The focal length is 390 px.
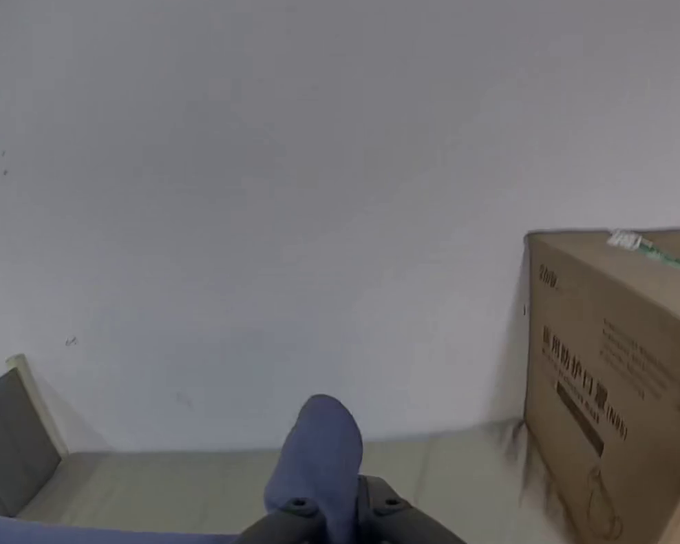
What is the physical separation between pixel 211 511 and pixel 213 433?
10.59 inches

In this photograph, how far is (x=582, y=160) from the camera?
779 millimetres

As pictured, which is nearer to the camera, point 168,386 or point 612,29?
point 612,29

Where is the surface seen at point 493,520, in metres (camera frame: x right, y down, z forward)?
(0.313, 0.490, 0.638)

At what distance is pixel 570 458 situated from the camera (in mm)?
636

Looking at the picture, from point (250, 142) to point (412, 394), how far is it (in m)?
0.72

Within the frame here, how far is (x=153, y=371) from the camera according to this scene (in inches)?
38.37

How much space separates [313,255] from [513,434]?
0.68m

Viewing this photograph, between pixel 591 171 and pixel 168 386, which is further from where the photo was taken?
pixel 168 386

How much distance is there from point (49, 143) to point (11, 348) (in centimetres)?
69.4

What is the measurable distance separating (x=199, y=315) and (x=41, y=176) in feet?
1.99

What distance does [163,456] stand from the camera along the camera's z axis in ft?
3.32

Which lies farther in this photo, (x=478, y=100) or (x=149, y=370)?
(x=149, y=370)

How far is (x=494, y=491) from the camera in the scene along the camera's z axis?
0.71 metres

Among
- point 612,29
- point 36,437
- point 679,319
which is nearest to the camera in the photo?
point 679,319

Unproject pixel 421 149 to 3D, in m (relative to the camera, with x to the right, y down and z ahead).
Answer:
(0.174, -0.267, 0.810)

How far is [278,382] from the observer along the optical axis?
37.79 inches

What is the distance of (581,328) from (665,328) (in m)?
0.24

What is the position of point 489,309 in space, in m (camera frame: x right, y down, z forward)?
(0.357, 0.084, 0.888)

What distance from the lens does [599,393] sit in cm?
54.2

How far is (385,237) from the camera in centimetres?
86.2

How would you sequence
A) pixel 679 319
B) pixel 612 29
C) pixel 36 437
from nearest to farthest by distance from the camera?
1. pixel 679 319
2. pixel 612 29
3. pixel 36 437

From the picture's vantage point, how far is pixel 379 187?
83.7 centimetres
